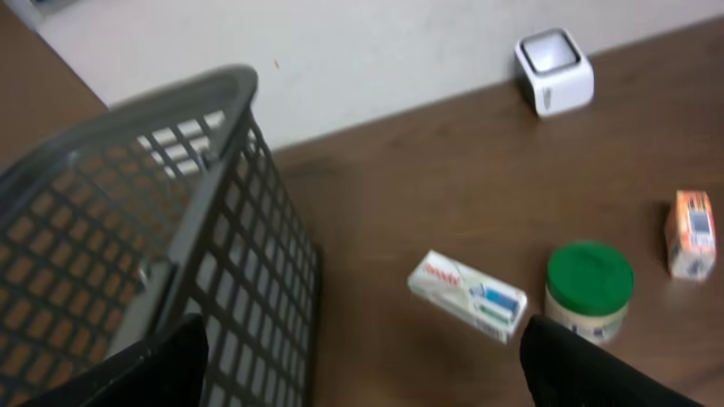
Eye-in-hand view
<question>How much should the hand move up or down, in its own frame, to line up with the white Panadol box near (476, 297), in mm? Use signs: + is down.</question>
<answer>187</answer>
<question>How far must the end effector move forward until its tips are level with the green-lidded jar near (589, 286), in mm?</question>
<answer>173</answer>
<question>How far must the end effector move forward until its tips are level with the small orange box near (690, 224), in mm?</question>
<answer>232</answer>
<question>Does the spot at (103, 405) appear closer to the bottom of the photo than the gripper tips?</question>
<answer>yes</answer>
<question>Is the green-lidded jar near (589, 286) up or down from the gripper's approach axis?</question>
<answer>down</answer>
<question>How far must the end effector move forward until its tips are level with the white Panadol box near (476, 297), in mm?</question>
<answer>232</answer>
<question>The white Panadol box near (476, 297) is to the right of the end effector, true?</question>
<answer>yes</answer>
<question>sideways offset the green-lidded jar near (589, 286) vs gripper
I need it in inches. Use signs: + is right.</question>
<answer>7.4</answer>
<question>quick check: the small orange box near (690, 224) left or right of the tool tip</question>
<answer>right</answer>
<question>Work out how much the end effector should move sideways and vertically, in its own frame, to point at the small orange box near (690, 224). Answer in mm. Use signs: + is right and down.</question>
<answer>[310, 98]</answer>
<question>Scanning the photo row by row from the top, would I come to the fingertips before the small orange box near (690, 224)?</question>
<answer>no</answer>
